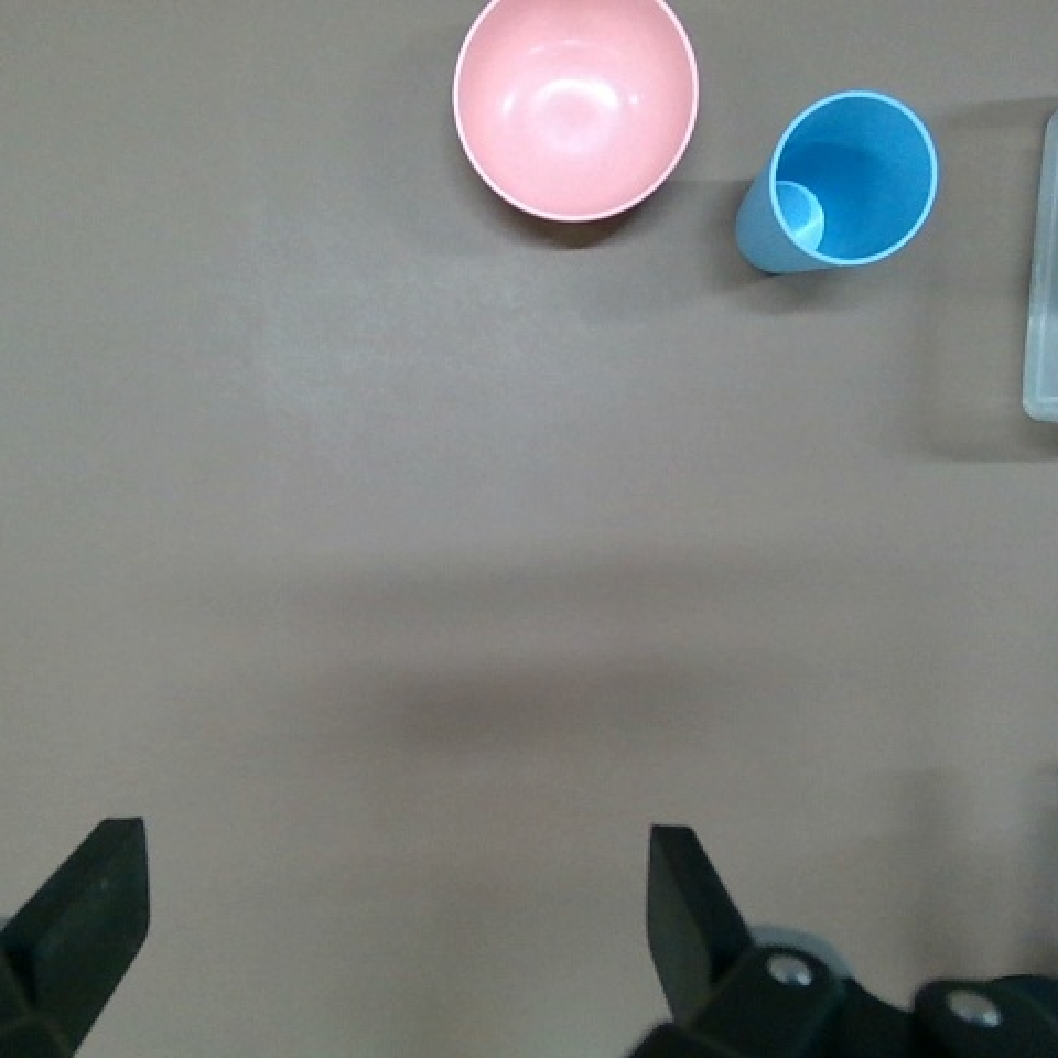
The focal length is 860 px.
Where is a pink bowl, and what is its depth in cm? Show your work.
Location: (576, 93)
Edges: (455, 110), (695, 110)
Size in the image = 695 - 455 = 240 px
Real size ≈ 13.5 cm
Depth = focal length · real size / size in the image = 860 · 13.5 / 240 = 48.4 cm
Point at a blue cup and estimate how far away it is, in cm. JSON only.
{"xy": [840, 197], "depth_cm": 49.7}
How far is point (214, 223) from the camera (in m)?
0.533
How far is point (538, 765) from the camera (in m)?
0.573
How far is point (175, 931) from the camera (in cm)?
59.5
